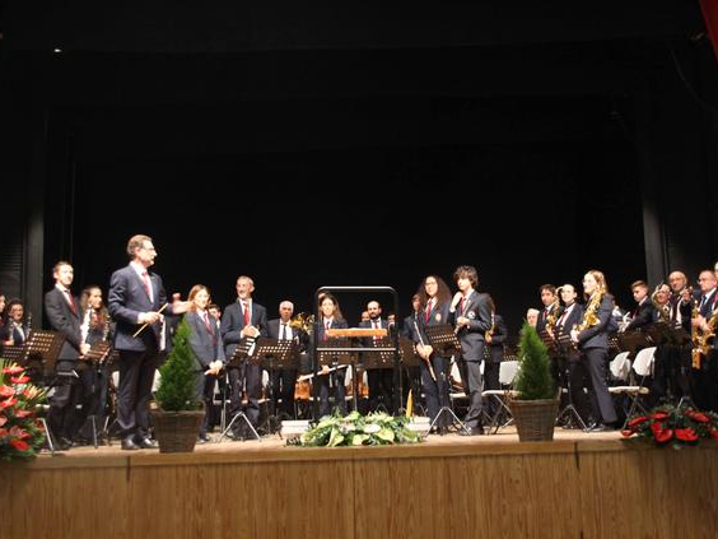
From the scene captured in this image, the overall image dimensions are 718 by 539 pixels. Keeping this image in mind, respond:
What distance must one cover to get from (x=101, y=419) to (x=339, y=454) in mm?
5422

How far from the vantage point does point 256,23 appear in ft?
30.3

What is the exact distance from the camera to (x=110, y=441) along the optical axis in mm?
8616

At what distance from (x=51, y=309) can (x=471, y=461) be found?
188 inches

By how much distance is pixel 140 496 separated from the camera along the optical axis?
455cm

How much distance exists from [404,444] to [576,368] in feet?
15.7

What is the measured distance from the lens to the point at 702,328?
8.74 metres

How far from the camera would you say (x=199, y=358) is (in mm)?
8687

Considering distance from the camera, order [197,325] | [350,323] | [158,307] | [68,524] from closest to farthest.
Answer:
[68,524] → [158,307] → [197,325] → [350,323]

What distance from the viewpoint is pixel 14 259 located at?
36.6 ft

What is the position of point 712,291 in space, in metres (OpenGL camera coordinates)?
(3.61, -0.22, -8.77)

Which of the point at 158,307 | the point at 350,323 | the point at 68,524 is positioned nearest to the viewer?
the point at 68,524

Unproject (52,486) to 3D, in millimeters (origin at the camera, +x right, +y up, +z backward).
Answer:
(-1619, -1145, -4530)

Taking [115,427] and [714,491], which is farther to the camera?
[115,427]

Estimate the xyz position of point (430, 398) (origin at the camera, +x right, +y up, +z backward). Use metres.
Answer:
(0.76, -1.36, -9.08)

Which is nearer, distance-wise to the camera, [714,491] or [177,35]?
[714,491]

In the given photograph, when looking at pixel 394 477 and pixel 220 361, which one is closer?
pixel 394 477

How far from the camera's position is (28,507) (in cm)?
452

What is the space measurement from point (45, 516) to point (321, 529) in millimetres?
1455

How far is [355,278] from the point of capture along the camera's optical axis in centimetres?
1565

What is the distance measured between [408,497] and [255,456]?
853 mm

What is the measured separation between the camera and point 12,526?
4495mm

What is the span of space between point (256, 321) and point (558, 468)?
577cm
